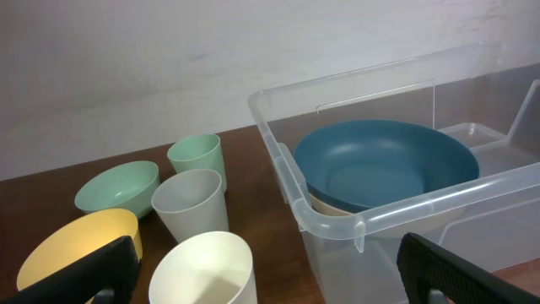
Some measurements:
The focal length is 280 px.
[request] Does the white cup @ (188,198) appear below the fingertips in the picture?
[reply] No
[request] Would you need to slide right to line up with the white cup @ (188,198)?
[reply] No
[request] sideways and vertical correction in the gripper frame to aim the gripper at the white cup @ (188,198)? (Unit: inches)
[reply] Left: 3.9 inches, then down: 4.8 inches
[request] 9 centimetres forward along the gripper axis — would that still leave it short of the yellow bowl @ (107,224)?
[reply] Yes
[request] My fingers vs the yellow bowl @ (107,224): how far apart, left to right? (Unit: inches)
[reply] Left: 8.1 inches
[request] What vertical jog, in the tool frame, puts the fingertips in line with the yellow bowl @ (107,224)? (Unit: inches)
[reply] Down: 6.2 inches
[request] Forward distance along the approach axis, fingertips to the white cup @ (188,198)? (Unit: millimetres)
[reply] 202 millimetres
